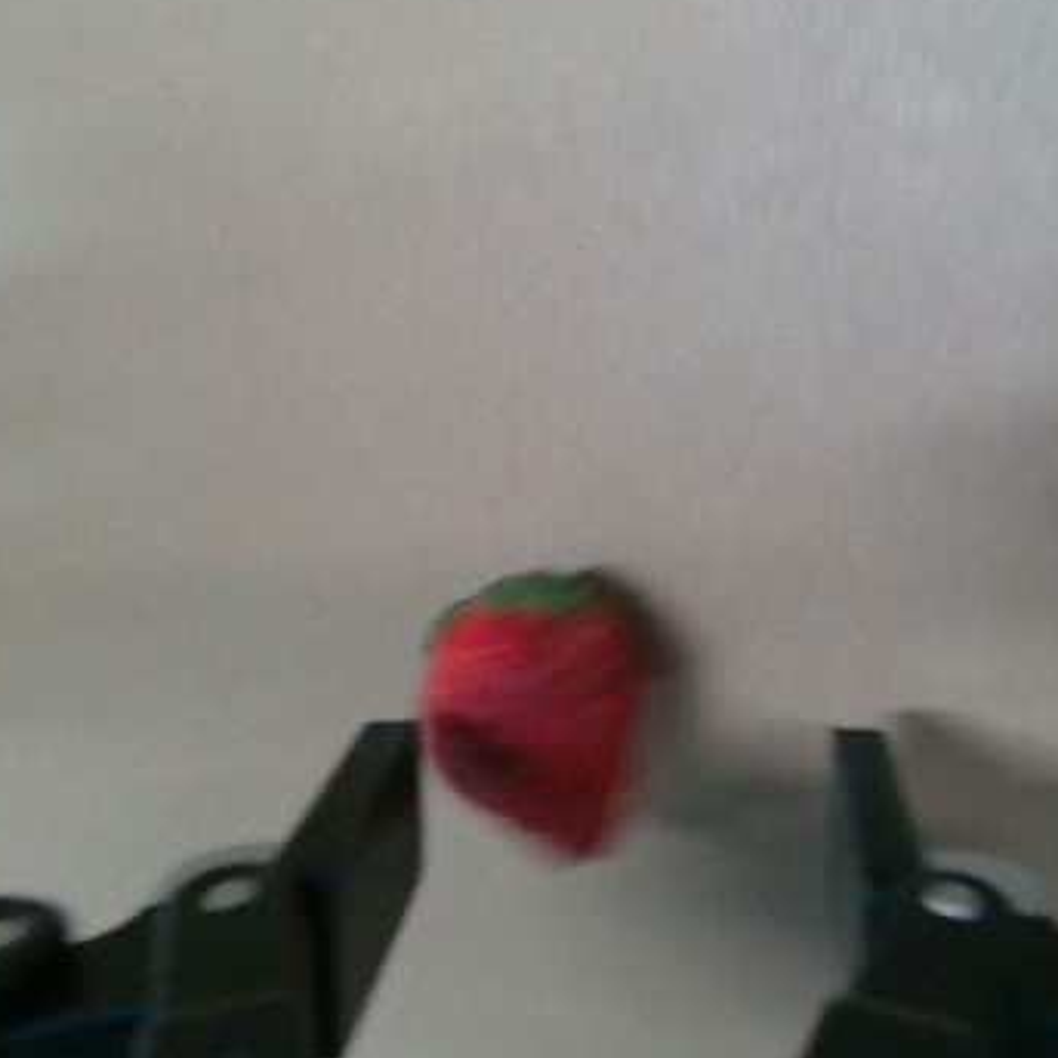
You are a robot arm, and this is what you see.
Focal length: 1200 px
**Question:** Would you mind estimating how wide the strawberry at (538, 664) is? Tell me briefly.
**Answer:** The strawberry at (538, 664) is roughly 1.2 in across.

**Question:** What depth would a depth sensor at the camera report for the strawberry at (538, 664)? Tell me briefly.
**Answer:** The strawberry at (538, 664) appears at a camera distance of 6.4 in.

